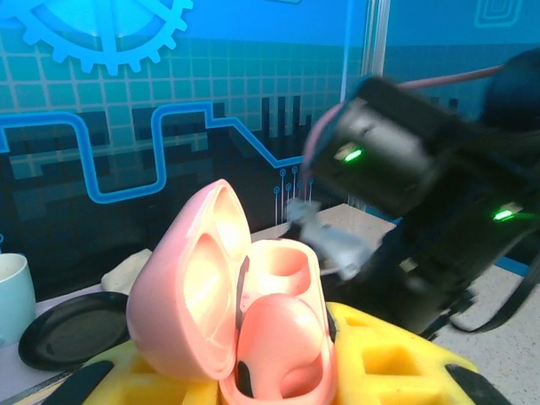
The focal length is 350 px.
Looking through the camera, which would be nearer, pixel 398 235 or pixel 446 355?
pixel 446 355

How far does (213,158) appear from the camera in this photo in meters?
0.682

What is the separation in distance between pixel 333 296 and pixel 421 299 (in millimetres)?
53

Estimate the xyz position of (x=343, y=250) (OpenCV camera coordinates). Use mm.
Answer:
(55, 36, 261)

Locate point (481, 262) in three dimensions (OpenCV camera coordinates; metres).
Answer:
(0.116, 0.033, 0.187)

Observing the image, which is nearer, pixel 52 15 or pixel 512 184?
pixel 512 184

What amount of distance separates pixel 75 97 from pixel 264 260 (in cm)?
52.8

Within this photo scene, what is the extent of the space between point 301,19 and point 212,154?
340 millimetres

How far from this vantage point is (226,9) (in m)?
0.608

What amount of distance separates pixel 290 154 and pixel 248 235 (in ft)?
2.353

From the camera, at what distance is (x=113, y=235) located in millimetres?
602

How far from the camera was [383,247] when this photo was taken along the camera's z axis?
224mm

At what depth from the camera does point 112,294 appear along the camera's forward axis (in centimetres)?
53.8

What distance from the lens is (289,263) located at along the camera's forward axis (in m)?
0.099

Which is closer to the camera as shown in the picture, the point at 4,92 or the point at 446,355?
the point at 446,355

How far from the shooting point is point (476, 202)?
7.03 inches

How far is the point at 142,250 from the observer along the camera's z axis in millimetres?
644
